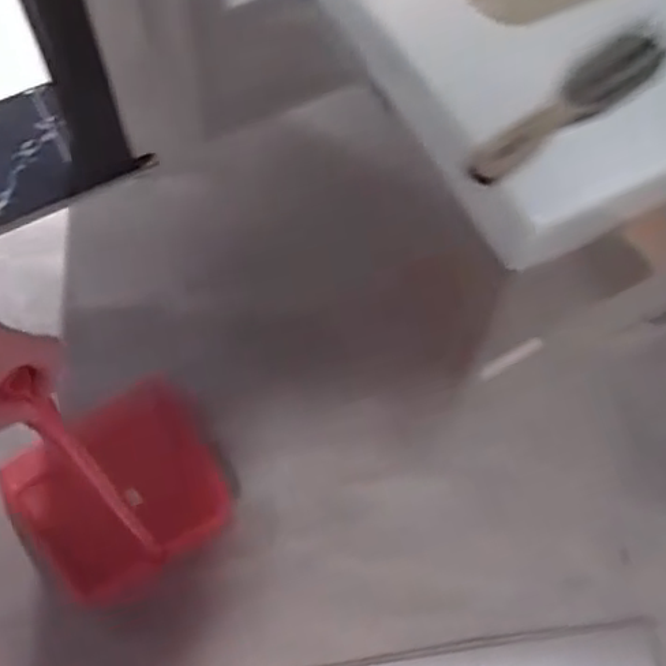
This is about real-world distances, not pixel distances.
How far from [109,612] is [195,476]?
239mm

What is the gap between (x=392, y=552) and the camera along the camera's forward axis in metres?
1.13

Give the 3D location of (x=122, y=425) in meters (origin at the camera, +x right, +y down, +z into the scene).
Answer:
(-0.297, 0.130, 1.098)

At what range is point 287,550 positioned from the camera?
3.773ft

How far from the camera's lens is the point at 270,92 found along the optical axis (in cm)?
139.9

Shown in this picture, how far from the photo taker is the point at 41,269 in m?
1.28

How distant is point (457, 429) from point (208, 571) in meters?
0.43

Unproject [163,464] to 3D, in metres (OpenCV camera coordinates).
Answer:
(-0.235, 0.183, 1.081)

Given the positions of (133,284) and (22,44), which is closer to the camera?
(133,284)

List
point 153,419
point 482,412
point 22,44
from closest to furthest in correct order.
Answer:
point 153,419
point 482,412
point 22,44

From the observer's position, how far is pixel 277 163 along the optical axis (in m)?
1.44

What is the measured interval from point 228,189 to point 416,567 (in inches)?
29.09

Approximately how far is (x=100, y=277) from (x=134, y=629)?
2.021 ft

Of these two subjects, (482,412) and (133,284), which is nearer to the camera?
(482,412)

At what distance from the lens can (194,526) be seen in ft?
3.50

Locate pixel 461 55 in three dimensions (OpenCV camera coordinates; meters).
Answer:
(0.087, -0.187, 0.542)

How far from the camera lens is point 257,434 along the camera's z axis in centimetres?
128.0

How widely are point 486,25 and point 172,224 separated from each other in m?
0.97

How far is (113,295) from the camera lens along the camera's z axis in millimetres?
1393

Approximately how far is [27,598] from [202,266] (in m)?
0.62

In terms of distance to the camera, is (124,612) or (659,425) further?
(659,425)

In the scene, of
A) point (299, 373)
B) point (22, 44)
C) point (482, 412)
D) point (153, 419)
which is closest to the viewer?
point (153, 419)

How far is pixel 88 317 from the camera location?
4.484 ft
